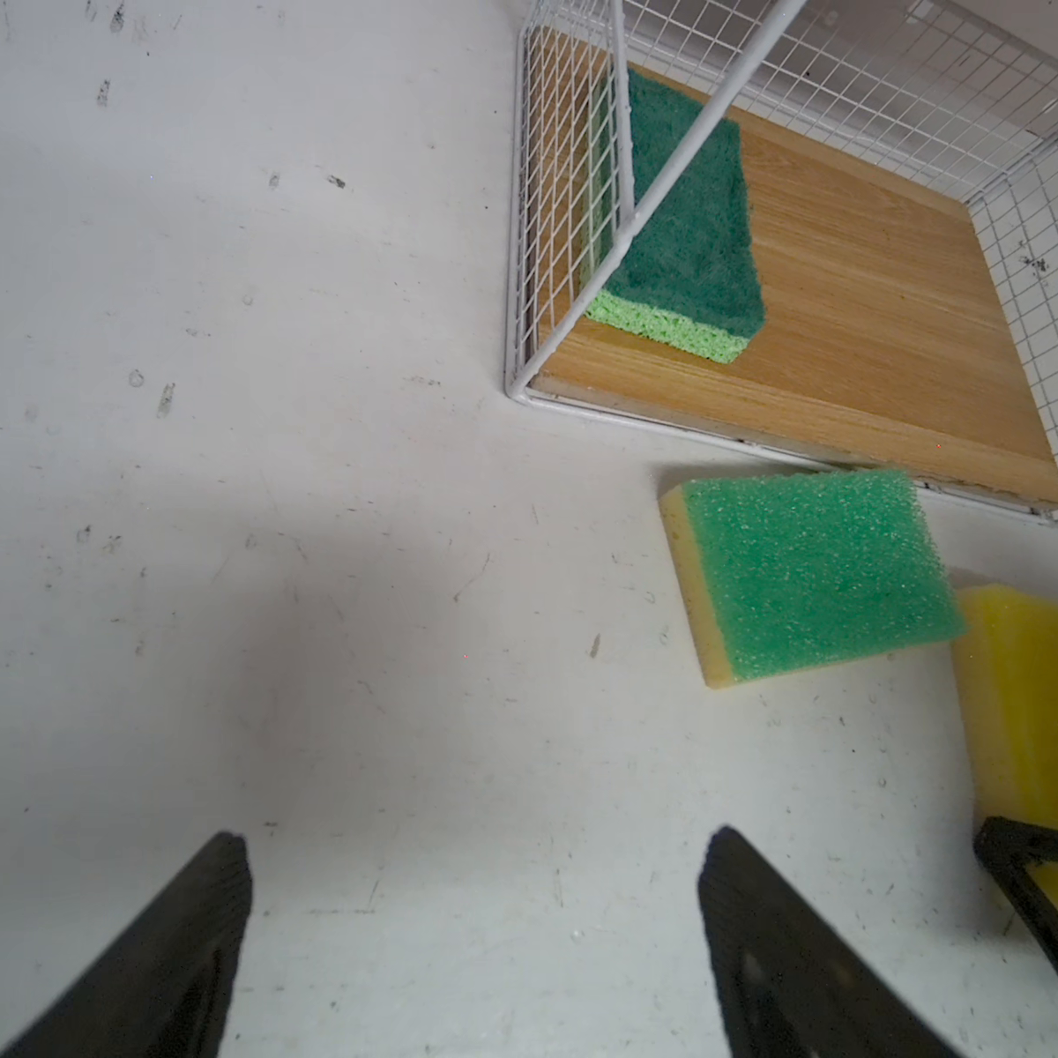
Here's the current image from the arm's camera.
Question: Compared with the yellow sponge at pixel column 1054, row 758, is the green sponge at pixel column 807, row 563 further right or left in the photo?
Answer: left

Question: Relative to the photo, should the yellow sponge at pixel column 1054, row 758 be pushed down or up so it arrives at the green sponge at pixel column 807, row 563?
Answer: up

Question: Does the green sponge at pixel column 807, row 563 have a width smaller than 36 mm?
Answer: no

